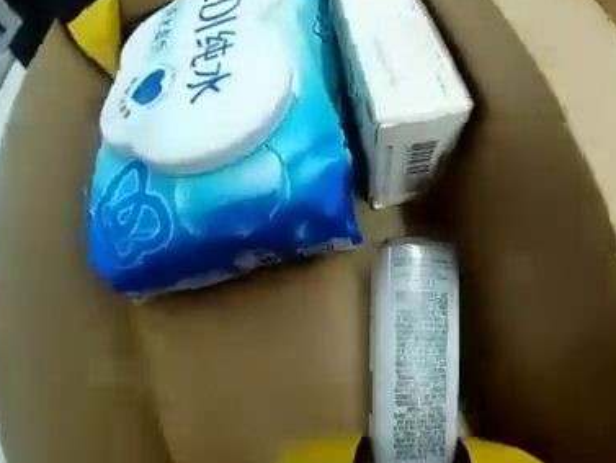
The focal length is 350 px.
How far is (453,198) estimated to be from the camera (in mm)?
113

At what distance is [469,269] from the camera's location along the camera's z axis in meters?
0.11

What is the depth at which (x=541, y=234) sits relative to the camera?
2.60 inches

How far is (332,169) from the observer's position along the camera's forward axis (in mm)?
97

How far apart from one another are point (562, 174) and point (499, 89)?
0.03 m

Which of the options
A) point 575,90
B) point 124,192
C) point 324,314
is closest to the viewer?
point 575,90

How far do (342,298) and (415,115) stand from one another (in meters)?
0.08

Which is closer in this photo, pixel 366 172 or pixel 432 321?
pixel 432 321

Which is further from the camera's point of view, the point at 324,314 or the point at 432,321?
the point at 324,314

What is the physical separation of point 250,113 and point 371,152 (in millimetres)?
38

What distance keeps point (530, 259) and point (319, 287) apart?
8.2cm

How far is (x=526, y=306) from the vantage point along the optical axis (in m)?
0.08

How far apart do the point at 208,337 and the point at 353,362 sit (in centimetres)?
6.1

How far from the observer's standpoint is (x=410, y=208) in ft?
0.45

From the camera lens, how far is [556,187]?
0.06m

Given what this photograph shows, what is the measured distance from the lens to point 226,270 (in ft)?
0.40

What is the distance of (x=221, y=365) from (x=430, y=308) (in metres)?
0.09

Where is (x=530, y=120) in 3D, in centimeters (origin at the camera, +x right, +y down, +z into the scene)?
(4.7, -2.7, 6.3)

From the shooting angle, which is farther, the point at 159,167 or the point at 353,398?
the point at 353,398

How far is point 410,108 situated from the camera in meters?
0.08

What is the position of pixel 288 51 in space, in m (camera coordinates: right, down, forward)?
(-0.010, -0.058, 0.102)

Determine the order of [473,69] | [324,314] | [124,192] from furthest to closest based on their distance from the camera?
[324,314] > [124,192] > [473,69]

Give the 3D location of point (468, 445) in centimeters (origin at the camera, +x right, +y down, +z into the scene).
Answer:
(4.5, 6.3, 8.0)
